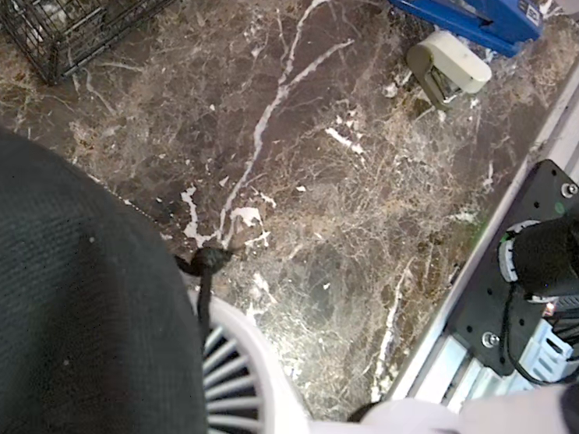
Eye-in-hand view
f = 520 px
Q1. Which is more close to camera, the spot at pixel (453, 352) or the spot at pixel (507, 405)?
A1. The spot at pixel (507, 405)

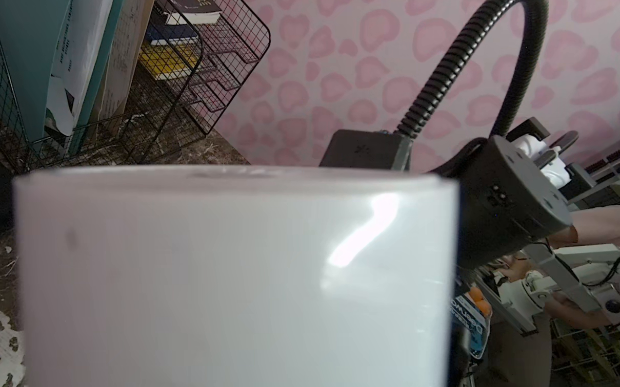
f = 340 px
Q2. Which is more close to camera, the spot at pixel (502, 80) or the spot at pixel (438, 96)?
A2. The spot at pixel (438, 96)

